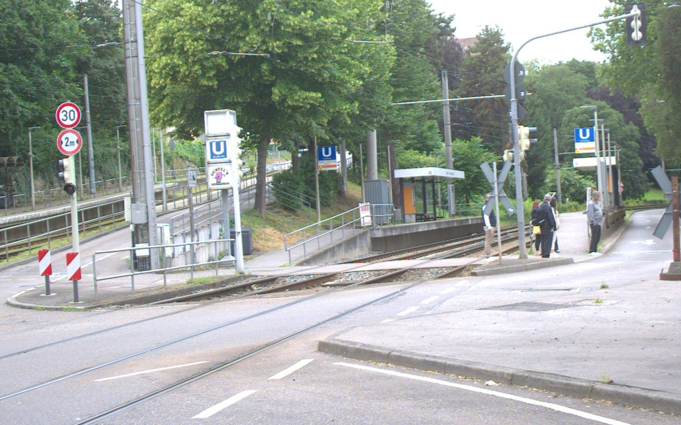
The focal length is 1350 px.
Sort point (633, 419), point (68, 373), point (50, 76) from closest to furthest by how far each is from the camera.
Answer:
1. point (633, 419)
2. point (68, 373)
3. point (50, 76)

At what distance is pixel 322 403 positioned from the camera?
34.8 feet

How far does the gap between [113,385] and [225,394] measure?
1.69 m

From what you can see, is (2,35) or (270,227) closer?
(270,227)

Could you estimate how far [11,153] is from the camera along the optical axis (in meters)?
76.2

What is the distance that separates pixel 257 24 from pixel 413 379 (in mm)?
36122

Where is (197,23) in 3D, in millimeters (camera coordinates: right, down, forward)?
(-4833, -6366, 45815)

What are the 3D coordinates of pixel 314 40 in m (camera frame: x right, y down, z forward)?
(-0.90, -5.94, 47.05)

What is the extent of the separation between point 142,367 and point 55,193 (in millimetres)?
65505

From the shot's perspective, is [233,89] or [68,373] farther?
[233,89]

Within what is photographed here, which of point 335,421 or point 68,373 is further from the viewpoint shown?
point 68,373

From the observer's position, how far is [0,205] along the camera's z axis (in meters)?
69.4

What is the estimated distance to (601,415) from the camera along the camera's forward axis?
9602 millimetres

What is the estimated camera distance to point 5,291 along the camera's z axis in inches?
1160

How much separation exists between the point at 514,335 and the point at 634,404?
4.77 metres

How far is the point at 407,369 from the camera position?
41.3 feet

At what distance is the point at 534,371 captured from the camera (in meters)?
11.4

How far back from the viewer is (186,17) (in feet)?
154

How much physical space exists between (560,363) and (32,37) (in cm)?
6213

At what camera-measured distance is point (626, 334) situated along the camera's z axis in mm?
14598

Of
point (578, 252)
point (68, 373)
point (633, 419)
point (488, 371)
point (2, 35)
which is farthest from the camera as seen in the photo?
point (2, 35)

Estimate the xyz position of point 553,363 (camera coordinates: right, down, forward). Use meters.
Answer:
(1.87, 1.32, 11.91)

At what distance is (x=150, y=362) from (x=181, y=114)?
33691 millimetres
